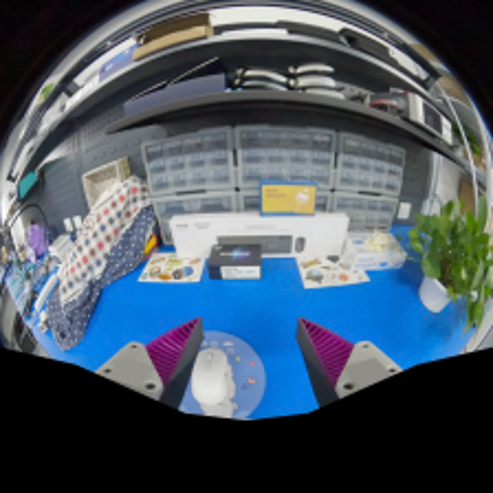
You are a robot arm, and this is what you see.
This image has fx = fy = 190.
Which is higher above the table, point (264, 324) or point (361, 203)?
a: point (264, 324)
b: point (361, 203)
b
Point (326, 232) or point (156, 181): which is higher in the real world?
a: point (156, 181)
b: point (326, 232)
a
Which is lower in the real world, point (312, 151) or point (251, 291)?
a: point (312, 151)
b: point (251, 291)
b
